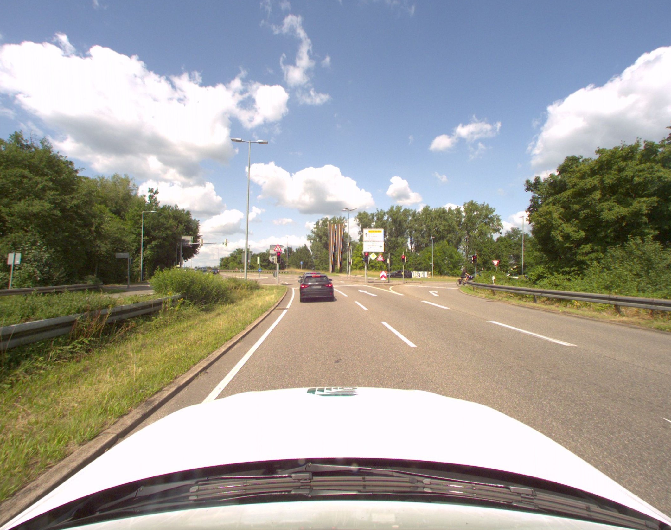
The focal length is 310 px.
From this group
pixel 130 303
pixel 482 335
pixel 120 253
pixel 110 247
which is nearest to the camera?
pixel 130 303

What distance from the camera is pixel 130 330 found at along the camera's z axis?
20.2 feet

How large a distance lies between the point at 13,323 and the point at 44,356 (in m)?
0.59

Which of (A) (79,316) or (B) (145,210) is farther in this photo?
(B) (145,210)

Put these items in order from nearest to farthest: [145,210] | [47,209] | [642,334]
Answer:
[642,334] → [47,209] → [145,210]

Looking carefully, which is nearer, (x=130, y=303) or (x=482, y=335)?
(x=130, y=303)

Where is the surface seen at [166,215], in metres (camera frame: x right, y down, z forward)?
(-23.08, -6.54, 41.23)

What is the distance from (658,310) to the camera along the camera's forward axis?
9487 millimetres

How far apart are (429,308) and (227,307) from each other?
7.74 meters

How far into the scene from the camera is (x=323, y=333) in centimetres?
764

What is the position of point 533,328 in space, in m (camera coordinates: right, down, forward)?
(5.26, 1.67, 8.29)

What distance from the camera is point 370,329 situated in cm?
798

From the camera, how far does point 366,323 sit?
8913 millimetres

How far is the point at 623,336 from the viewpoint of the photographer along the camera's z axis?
7.34 m

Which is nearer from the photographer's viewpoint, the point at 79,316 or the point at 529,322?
the point at 79,316

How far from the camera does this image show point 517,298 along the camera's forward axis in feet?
52.4

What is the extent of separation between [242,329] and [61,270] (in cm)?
2029

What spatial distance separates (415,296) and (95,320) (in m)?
15.2

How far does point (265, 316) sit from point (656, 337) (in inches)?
407

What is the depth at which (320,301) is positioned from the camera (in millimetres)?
15586

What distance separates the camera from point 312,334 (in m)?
7.47

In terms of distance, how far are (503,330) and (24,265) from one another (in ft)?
81.2

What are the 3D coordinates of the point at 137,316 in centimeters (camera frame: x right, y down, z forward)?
(-445, 114, 676)
